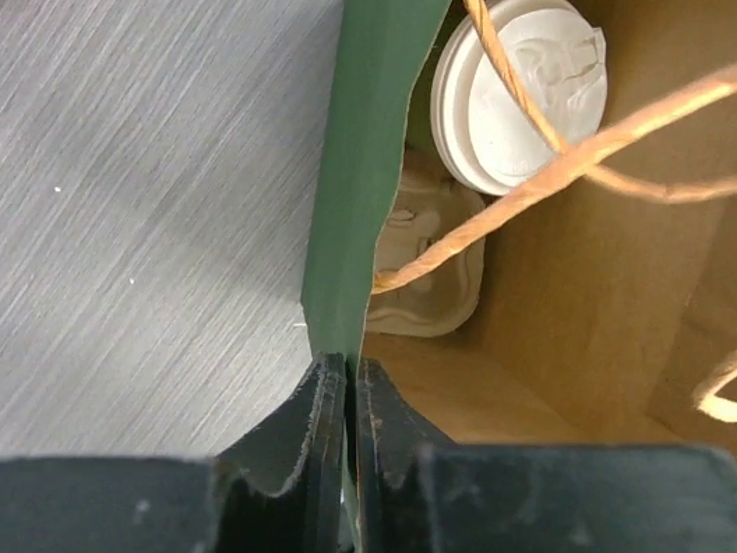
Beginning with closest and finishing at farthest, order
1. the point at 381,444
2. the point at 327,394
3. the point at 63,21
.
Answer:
the point at 381,444, the point at 327,394, the point at 63,21

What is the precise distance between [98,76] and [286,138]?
4.76 inches

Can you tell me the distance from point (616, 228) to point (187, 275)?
26.8cm

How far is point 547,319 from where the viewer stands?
0.28 meters

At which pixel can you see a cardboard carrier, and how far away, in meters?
(440, 302), 0.350 meters

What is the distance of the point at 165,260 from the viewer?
0.37 metres

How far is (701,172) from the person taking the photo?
0.19 m

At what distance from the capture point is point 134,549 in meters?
0.03

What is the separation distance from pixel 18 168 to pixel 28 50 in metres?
0.07

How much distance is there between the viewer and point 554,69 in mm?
246

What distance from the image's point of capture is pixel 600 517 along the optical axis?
3.2 centimetres

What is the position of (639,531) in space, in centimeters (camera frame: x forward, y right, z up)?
(3.1, 1.6, -1.5)

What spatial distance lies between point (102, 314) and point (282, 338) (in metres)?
0.12

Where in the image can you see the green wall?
(367, 168)

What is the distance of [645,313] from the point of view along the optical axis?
8.35 inches

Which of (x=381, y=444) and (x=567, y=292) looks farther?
(x=567, y=292)

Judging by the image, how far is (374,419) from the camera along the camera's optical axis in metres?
0.09

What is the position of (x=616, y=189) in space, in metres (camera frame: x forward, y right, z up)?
(0.228, 0.102, 0.036)

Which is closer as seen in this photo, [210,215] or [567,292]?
[567,292]
